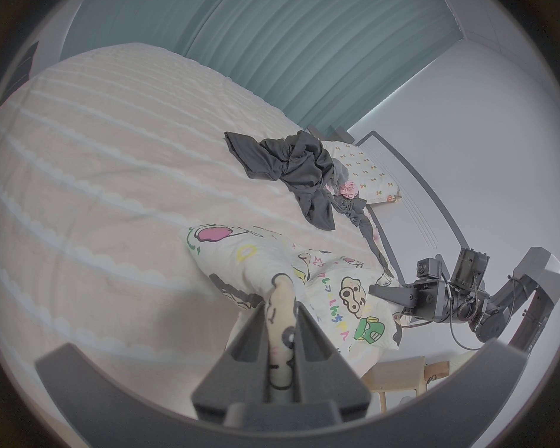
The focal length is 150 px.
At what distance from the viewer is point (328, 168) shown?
41.8 cm

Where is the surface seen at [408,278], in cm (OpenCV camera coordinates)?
(76.1, 32.2, 71.2)

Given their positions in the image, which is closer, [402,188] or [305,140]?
[305,140]

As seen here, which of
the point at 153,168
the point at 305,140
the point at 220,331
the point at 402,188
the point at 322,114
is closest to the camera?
the point at 220,331

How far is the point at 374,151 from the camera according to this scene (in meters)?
1.126

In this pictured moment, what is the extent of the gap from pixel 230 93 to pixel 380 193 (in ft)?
3.349

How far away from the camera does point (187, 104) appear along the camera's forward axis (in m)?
0.320

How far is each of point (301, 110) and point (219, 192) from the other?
4.873ft

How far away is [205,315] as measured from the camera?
0.470 ft

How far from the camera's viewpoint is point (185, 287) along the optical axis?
14.6 cm

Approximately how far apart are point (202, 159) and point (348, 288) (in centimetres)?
31.0

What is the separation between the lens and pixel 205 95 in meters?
0.407

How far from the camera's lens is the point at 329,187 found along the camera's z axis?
596 millimetres

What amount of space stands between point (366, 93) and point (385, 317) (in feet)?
6.155

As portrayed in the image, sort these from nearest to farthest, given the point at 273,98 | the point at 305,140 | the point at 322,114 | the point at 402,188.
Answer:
1. the point at 305,140
2. the point at 402,188
3. the point at 273,98
4. the point at 322,114

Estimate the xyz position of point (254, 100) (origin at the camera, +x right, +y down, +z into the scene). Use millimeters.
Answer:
(-150, -725, 745)

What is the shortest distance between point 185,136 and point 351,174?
0.922 meters

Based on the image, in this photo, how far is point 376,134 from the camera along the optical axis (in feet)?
3.765

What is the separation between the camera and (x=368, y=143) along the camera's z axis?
3.933ft

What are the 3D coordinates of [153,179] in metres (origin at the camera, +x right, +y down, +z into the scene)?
(-0.180, -0.062, 0.174)

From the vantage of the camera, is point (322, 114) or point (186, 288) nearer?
point (186, 288)

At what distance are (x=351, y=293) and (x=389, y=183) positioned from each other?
3.432 ft

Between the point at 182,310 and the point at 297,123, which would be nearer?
the point at 182,310
